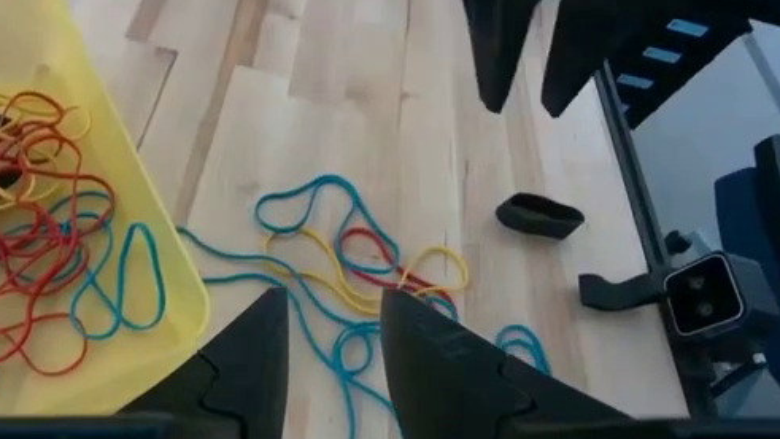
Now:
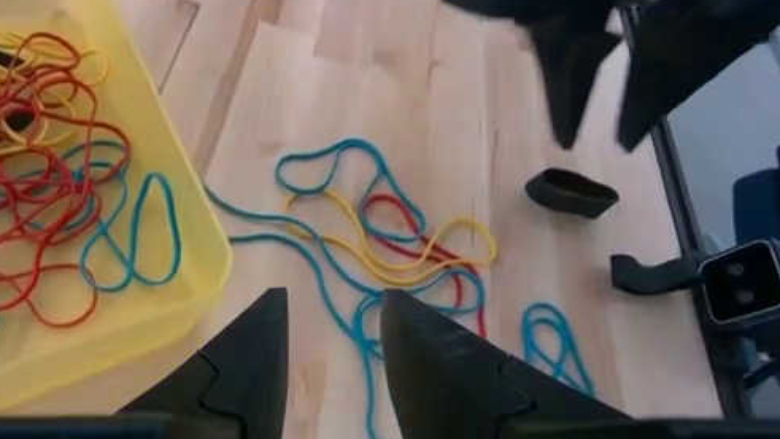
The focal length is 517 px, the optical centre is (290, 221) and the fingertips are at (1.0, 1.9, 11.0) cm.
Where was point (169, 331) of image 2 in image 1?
[154, 375]
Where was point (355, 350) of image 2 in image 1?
[336, 381]
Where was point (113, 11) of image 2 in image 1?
[90, 66]
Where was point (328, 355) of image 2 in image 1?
[309, 388]
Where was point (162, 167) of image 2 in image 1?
[144, 216]
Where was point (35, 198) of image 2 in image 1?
[25, 252]
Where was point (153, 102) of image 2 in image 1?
[131, 152]
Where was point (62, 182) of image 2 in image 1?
[51, 235]
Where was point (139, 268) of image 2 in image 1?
[126, 314]
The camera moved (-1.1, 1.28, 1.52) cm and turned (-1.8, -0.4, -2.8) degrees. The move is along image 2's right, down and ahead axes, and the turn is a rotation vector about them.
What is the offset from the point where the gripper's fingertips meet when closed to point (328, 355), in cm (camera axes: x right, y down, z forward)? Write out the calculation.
In image 1: (309, 388)
Lens distortion: small
With the camera's turn undone = (309, 388) rotated by (1.8, 0.4, 2.8) degrees = (305, 371)
Disparity in x = 305 - 328 = -23 px
Pixels from centre = 305 - 290 = 15 px
Depth = (focal length × move right - pixels from centre × move ahead) / disparity = (517 × (-1.1) - 15 × 1.52) / (-23) = (-568.7 - 22.8) / (-23) = -591.5 / (-23) = 25.7 cm
Right of the camera = (x - centre x) × depth / focal length = (328 - 290) × 25.7 / 517 = 1.9 cm
Down from the camera = (y - centre y) × depth / focal length = (355 - 221) × 25.7 / 517 = 6.7 cm
Offset = (right, down, depth) - fingertips = (1.9, 6.7, 25.7) - (1.0, 1.9, 11.0) = (0.9, 4.8, 14.7) cm
Would the fingertips close on that exact spot? no
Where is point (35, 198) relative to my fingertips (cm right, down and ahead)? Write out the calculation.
In image 1: (25, 252)
Lens distortion: small
With the camera's turn undone = (25, 252) rotated by (1.8, 0.4, 2.8) degrees = (29, 223)
Disparity in y = 223 - 198 = 25 px
Pixels from centre = 223 - 221 = 2 px
Depth = (focal length × move down - pixels from centre × move ahead) / disparity = (517 × 1.28 - 2 × 1.52) / 25 = (661.76 - 3.04) / 25 = 658.72 / 25 = 26.3 cm
Right of the camera = (x - centre x) × depth / focal length = (35 - 290) × 26.3 / 517 = -13.0 cm
Down from the camera = (y - centre y) × depth / focal length = (198 - 221) × 26.3 / 517 = -1.2 cm
Offset = (right, down, depth) - fingertips = (-13.0, -1.2, 26.3) - (1.0, 1.9, 11.0) = (-14.0, -3.1, 15.3) cm
Would the fingertips close on that exact spot? no
